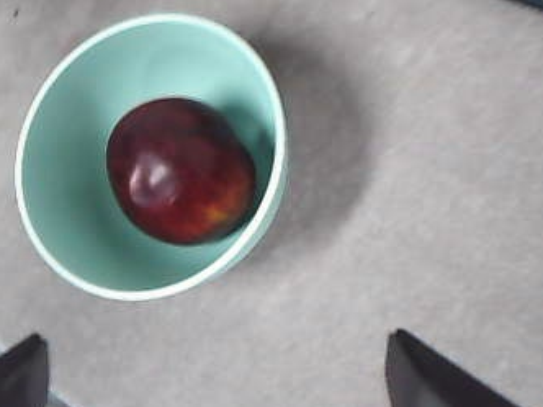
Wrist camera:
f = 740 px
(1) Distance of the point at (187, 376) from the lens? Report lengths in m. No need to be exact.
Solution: 0.33 m.
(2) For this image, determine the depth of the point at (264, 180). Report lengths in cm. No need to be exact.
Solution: 33 cm.
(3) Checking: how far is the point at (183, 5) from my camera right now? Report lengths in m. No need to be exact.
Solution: 0.37 m.
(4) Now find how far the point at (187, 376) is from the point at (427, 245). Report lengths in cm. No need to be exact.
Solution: 12 cm.
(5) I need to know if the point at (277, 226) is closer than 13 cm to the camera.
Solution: Nope.
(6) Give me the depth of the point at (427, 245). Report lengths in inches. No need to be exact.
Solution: 12 in.
